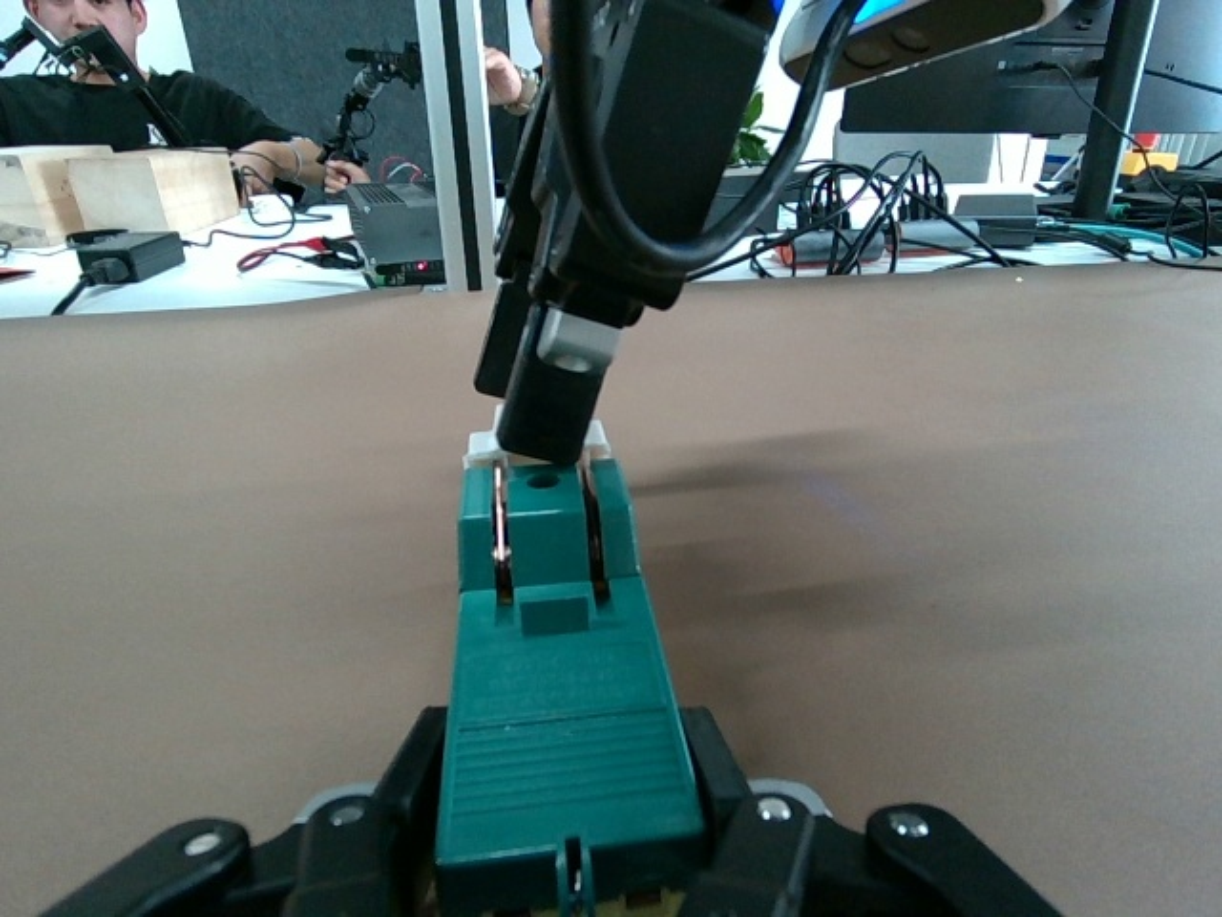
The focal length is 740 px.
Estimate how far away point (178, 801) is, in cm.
15.2
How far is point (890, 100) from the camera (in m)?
0.787
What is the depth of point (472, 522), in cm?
16.5
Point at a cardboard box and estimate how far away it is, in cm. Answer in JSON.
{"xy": [142, 190], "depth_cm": 85.1}
